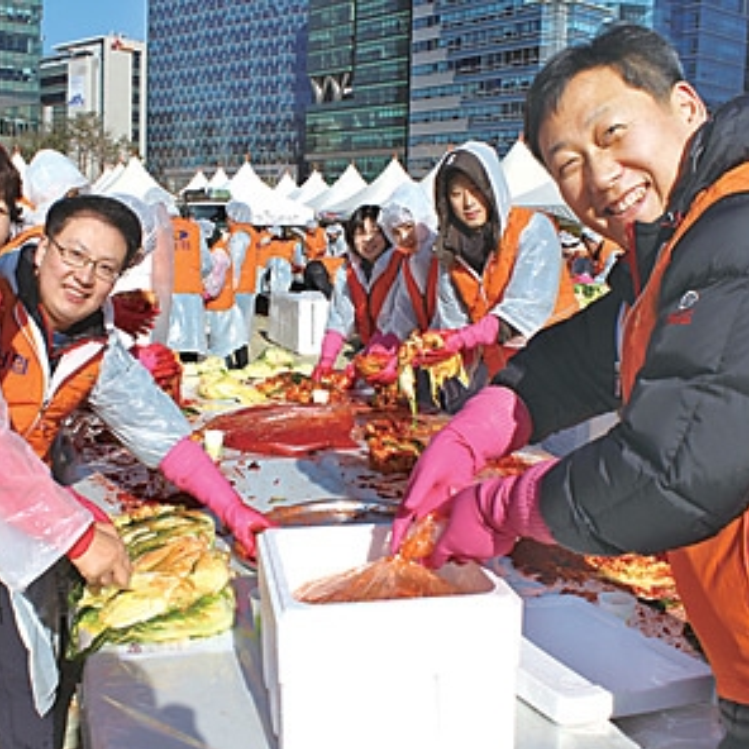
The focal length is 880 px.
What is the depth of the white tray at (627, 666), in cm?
156.6
